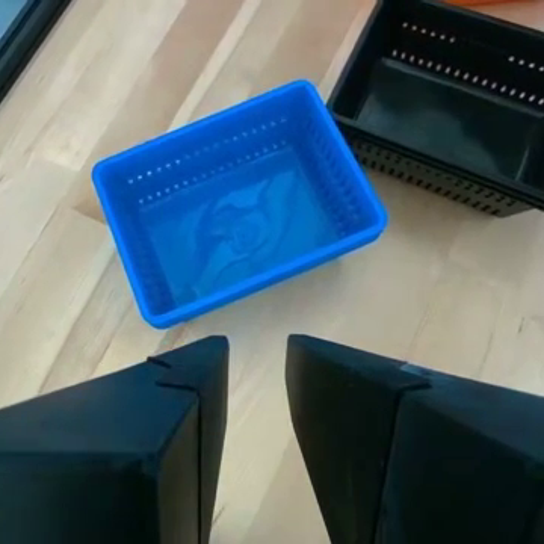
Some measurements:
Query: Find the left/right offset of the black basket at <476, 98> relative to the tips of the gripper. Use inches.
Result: right by 7.7
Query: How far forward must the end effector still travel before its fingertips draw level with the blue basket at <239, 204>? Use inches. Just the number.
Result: 10.5
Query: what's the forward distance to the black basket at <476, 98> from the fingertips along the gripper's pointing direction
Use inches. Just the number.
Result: 12.2
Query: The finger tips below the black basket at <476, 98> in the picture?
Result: yes
